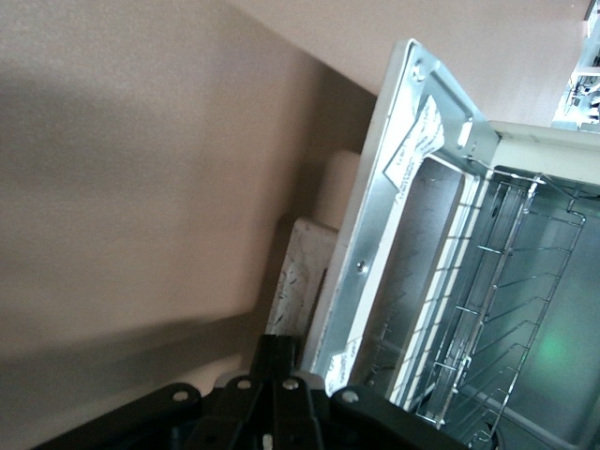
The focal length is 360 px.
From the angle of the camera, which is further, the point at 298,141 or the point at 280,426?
the point at 298,141

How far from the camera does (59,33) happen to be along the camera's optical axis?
9.3 cm

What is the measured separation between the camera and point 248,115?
14.4cm

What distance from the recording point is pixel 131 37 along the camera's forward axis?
0.344ft

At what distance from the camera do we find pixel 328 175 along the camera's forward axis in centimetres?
19.3

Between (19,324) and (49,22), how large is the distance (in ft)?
0.279

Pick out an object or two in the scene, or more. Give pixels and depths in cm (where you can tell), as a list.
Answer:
- rack (506, 308)
- pale bar handle (303, 277): 15.5 cm

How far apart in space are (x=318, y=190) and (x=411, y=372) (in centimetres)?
15.8

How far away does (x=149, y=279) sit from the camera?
0.134 m

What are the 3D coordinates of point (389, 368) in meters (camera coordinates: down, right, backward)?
(0.102, 0.061, -0.255)

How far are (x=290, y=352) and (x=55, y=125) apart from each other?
4.06 inches

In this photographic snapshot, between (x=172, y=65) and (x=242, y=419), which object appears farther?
(x=172, y=65)

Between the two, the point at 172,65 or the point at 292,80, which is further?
the point at 292,80

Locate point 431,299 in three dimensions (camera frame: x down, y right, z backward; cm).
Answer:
(5.0, 8.6, -24.4)

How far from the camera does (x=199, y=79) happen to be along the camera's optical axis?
0.406 feet

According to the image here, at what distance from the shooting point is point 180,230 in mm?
137

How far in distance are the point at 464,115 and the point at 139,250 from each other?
156 mm

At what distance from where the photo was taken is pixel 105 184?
112mm
